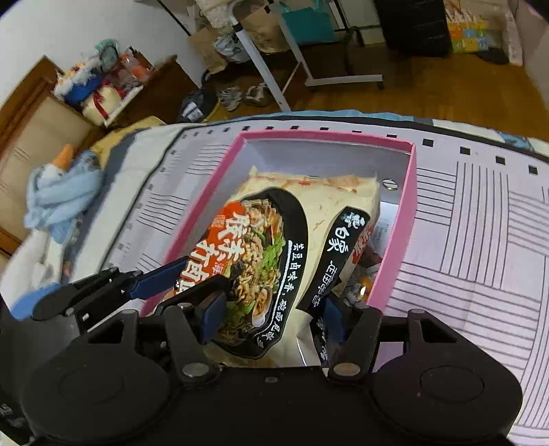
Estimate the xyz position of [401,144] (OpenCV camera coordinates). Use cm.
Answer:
(10.9, -7.8, 18.1)

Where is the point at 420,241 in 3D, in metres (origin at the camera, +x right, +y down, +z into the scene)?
(0.161, 0.003, 0.239)

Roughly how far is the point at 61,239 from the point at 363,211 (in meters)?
0.90

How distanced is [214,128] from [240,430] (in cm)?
57.0

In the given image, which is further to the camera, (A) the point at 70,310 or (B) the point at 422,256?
(B) the point at 422,256

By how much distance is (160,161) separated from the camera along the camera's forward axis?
1.914 feet

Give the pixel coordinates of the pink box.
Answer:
(395, 247)

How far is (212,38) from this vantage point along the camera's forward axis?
1139 mm

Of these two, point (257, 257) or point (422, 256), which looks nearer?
point (257, 257)

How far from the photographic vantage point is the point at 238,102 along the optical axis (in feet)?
4.21

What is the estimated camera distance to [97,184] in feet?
2.31

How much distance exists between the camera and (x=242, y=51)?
3.893 feet

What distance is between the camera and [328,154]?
252mm

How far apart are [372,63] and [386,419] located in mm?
1445

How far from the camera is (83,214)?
70.0 centimetres

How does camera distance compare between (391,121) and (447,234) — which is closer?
(447,234)

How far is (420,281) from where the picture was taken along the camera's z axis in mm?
222

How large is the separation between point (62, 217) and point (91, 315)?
0.77 metres
